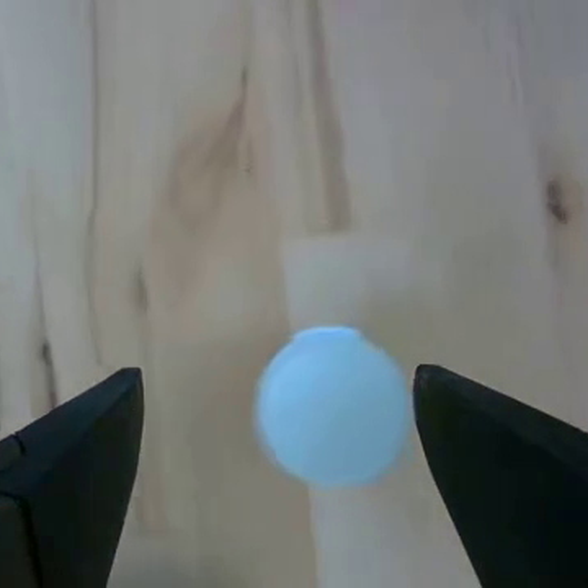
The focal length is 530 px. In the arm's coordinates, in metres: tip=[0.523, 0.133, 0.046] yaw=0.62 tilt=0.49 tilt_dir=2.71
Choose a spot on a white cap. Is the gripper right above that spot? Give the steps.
White cap: at (335, 405)
Going straight down, the gripper lands at: (278, 391)
Offset right in the picture ≈ 0.012 m
Offset up in the picture ≈ 0.000 m
Picture right, in the arm's axes = (cos(yaw), sin(yaw)) = (cos(0.62), sin(0.62)) = (0.814, 0.581)
Picture up, in the arm's axes = (-sin(yaw), cos(yaw)) = (-0.581, 0.814)
Move = offset right · picture right + offset up · picture up = 0.012 · (0.814, 0.581) + 0.000 · (-0.581, 0.814) = (0.010, 0.007) m
Goal = tip + move = (0.523, 0.133) + (0.010, 0.007) = (0.533, 0.140) m
Distance to move = √(0.010² + 0.007²) = 0.012 m
Lined up (within 0.02 m)? 0.012 < 0.02, so yes
